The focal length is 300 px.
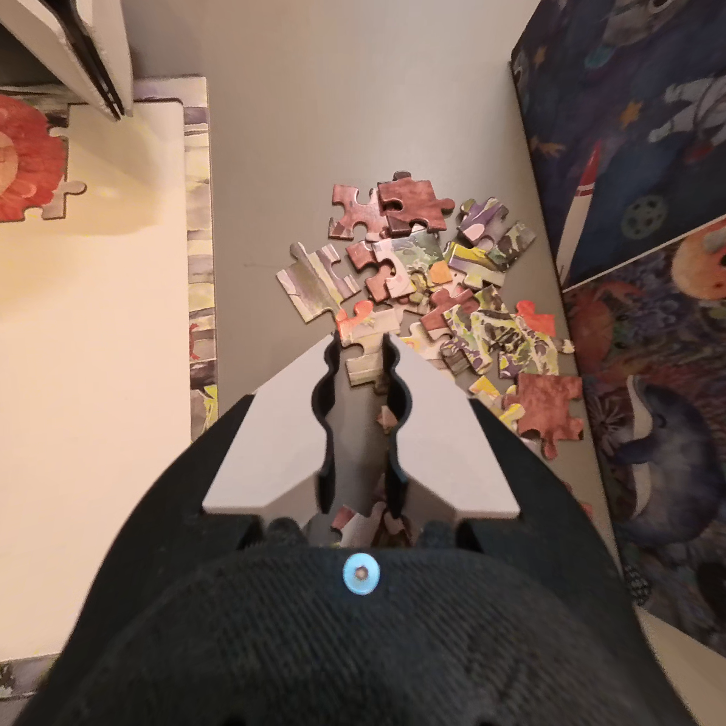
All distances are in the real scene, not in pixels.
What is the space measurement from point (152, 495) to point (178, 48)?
247 mm

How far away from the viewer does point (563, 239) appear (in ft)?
0.520

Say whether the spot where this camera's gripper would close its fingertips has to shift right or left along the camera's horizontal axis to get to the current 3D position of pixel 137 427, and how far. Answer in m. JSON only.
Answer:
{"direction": "left", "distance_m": 0.107}

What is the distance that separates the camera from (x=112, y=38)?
0.394 ft

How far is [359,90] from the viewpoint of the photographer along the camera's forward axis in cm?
17.8

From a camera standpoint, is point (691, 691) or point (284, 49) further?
point (284, 49)

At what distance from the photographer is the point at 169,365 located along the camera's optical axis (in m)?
0.150

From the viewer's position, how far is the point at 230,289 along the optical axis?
15.7 cm

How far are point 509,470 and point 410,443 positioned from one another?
2.4 cm

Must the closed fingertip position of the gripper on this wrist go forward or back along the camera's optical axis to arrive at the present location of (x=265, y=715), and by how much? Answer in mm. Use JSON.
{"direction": "back", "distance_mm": 116}

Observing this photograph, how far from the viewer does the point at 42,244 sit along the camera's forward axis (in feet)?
0.513

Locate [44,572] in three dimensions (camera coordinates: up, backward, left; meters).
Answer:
(-0.092, -0.134, 0.140)

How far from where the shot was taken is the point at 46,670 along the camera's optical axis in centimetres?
12.8

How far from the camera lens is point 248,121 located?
0.172 meters

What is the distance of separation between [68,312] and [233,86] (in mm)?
154

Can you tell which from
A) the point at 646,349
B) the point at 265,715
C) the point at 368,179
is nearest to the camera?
the point at 265,715

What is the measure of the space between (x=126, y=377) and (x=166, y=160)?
0.391ft

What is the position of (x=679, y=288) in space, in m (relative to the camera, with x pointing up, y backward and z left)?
(0.028, -0.113, -0.117)

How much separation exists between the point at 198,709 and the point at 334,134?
22.0 cm

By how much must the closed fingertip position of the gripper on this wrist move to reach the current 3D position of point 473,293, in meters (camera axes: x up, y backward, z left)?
(0.022, -0.008, -0.058)

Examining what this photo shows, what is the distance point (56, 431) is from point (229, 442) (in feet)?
0.421

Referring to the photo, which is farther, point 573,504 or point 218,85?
point 218,85

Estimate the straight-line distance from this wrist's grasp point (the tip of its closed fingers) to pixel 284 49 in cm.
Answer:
17.9

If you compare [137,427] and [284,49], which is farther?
[284,49]

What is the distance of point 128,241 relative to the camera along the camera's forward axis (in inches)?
6.24

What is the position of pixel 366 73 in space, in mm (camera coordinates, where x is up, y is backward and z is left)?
(171, -180, -2)

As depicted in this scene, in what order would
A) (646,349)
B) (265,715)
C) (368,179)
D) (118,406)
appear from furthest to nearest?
1. (368,179)
2. (118,406)
3. (646,349)
4. (265,715)
